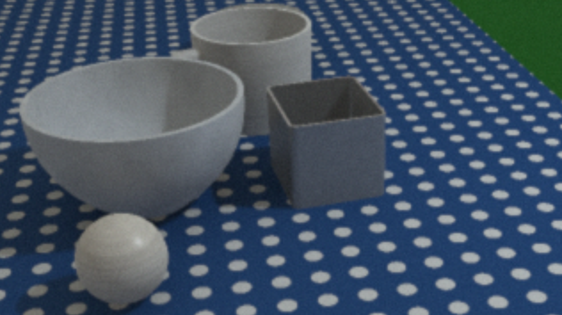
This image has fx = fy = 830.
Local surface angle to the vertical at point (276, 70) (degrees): 2
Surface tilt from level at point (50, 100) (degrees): 85
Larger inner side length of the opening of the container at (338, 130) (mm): 60
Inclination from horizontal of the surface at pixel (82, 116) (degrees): 70
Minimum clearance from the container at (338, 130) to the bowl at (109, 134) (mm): 18
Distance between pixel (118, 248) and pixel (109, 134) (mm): 154
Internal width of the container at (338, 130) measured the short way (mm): 53
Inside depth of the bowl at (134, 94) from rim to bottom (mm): 61
